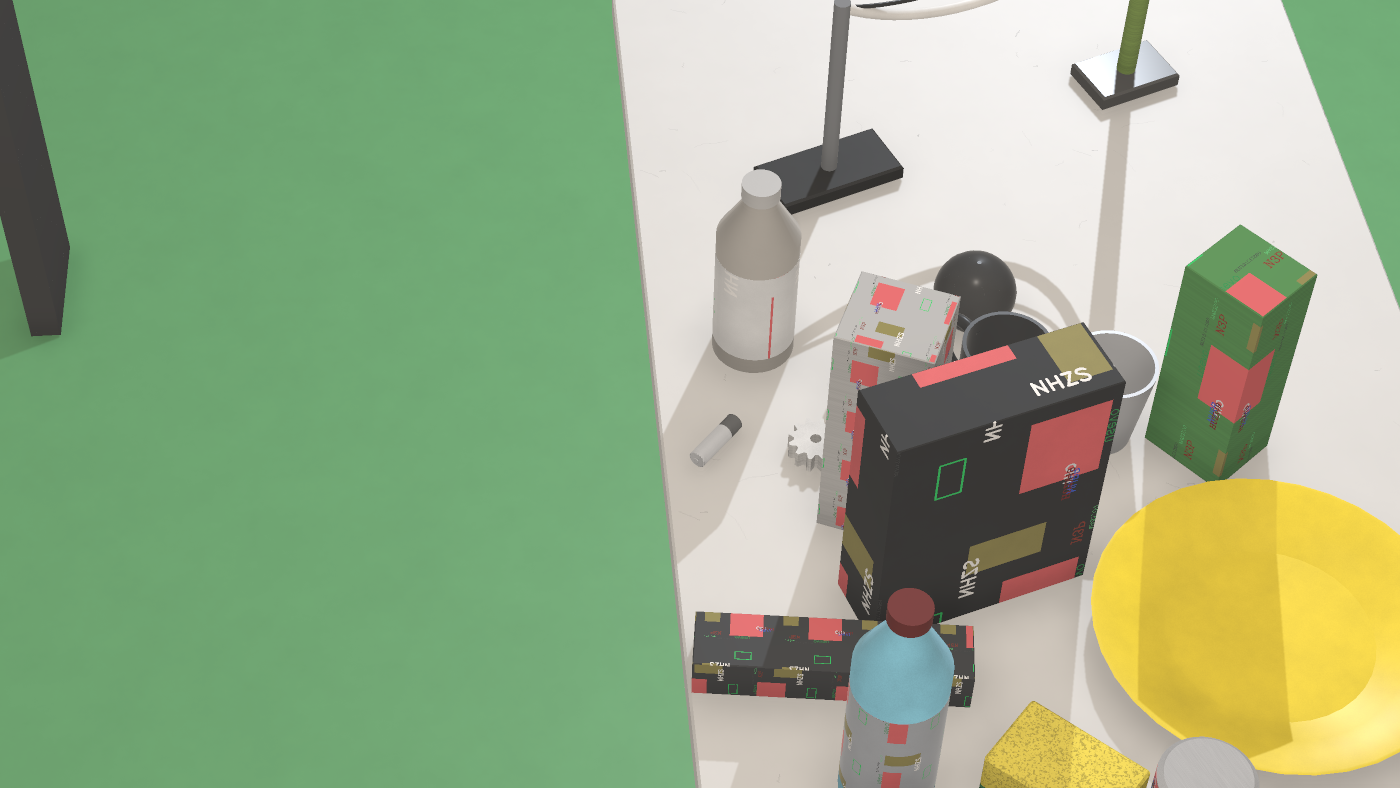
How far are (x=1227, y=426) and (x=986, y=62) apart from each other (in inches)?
20.21

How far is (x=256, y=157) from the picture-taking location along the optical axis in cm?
343.4

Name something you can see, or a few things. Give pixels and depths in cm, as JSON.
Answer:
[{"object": "bottle", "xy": [756, 278], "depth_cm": 191.2}]

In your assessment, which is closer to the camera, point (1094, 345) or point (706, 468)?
point (1094, 345)

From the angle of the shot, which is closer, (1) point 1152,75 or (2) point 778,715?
(2) point 778,715

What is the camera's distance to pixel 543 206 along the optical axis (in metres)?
3.38

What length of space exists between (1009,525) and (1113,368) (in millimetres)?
142

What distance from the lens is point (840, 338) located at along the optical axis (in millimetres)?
1737

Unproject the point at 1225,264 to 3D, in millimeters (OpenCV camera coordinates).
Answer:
(380, -94, 1814)

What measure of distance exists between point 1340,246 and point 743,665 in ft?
2.26

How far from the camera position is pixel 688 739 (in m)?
2.82

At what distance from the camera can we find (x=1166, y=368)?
1.89 m

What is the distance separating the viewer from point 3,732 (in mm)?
2804

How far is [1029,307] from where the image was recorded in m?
2.05

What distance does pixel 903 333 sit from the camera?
174.1cm

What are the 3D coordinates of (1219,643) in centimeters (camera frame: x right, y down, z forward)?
(37.7, 18.1, 182.1)

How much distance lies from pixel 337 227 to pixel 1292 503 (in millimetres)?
1754

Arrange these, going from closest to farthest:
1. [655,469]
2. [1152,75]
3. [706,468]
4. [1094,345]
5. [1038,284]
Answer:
1. [1094,345]
2. [706,468]
3. [1038,284]
4. [1152,75]
5. [655,469]
